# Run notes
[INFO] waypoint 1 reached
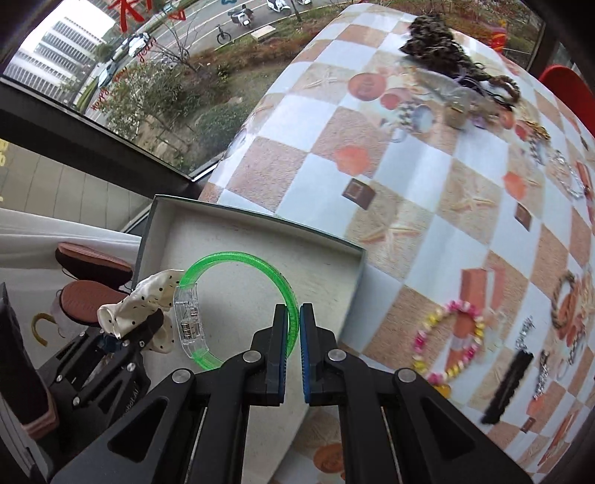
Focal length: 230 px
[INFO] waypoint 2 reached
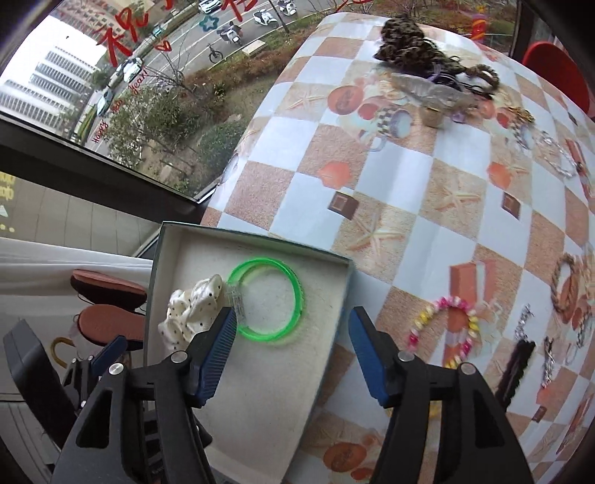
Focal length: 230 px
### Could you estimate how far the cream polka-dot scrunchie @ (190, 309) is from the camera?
about 0.175 meters

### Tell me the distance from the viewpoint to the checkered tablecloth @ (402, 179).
about 0.187 meters

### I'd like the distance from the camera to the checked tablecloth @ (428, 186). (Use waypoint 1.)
about 0.169 meters

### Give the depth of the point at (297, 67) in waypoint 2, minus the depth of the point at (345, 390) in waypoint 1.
0.186 meters

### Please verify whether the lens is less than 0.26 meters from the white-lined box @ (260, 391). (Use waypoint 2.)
yes

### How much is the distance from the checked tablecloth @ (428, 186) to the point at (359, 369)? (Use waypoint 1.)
about 0.171 meters

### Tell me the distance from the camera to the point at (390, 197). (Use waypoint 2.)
about 0.190 meters

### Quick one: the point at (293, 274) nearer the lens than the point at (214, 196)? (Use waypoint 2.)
yes

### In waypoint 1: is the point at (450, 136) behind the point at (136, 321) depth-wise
yes

